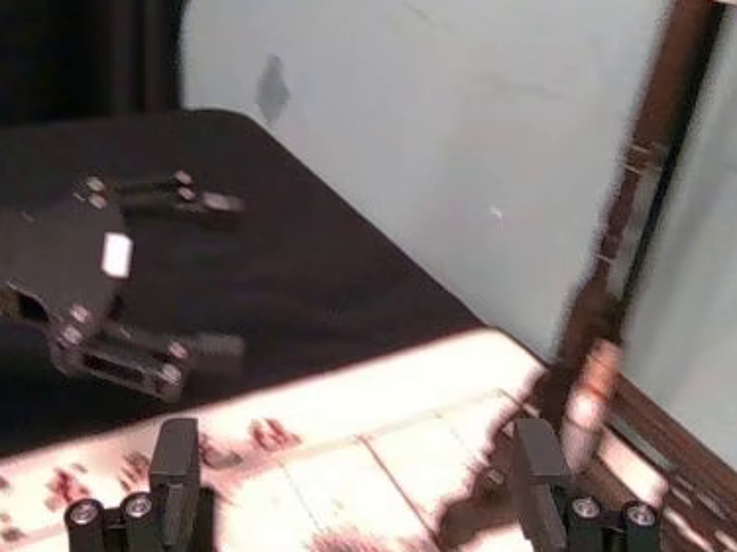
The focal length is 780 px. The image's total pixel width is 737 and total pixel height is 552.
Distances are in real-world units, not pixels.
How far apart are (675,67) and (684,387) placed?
22.5 cm

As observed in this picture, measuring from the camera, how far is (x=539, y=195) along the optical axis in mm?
504

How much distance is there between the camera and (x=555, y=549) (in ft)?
0.459

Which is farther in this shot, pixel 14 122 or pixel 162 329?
pixel 14 122

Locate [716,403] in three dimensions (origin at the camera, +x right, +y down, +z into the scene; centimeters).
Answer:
(18.4, 6.7, 43.1)

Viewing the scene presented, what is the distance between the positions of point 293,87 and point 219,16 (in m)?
0.182

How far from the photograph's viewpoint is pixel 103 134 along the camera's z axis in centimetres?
73.7

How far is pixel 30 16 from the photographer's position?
0.854 metres

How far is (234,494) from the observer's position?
0.404 m

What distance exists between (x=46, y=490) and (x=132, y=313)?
15.2cm

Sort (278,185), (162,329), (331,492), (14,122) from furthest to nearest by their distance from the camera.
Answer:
(14,122), (278,185), (162,329), (331,492)

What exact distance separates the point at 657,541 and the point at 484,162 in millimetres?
423

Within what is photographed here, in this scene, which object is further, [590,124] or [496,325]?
[496,325]

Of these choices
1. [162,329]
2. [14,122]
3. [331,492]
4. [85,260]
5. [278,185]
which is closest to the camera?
[85,260]

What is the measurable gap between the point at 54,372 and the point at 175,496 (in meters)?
0.350

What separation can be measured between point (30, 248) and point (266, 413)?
0.600ft

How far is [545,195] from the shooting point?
1.637 feet

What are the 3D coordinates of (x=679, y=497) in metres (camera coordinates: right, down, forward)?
(0.125, 0.089, 0.330)

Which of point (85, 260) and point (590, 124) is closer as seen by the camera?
point (85, 260)

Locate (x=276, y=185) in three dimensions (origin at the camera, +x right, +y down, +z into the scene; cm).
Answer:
(-8.4, -8.2, 69.7)

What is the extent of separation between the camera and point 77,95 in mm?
939

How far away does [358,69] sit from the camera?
64.2 cm

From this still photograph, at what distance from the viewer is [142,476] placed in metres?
0.405
